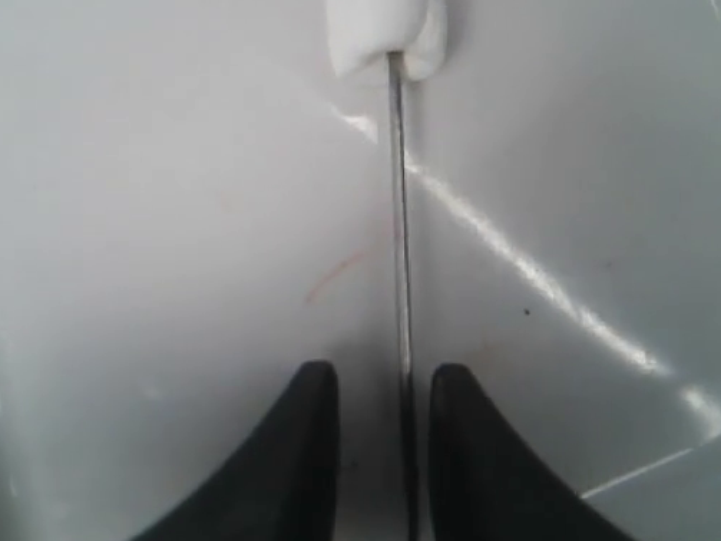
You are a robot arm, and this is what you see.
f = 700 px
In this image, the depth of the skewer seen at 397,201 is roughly 13cm.
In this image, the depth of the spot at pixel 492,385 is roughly 13cm.
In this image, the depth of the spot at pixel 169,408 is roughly 12cm.
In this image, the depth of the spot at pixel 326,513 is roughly 11cm.
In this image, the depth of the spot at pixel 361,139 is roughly 13cm.
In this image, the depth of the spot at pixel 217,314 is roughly 12cm.
